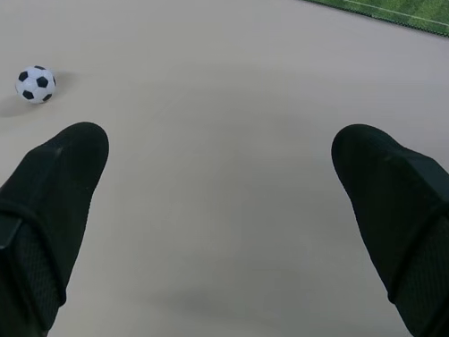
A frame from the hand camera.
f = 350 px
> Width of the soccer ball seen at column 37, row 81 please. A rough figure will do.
around 2 cm
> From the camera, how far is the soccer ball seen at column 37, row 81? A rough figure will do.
around 21 cm
